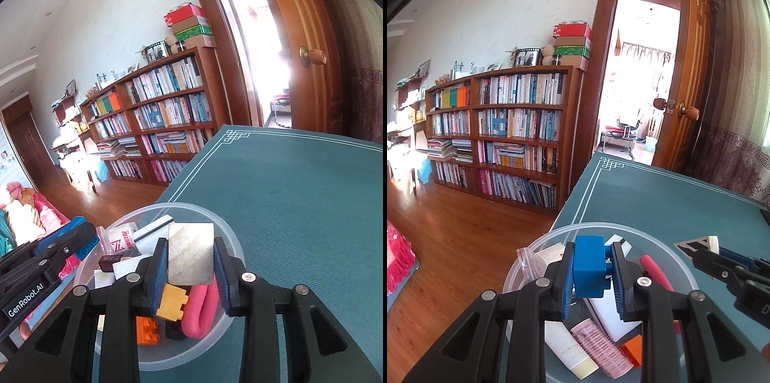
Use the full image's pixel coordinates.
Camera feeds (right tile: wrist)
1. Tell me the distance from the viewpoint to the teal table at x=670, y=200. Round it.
approx. 39 cm
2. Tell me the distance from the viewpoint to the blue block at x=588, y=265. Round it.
approx. 9 cm
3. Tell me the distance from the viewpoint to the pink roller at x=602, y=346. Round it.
approx. 12 cm
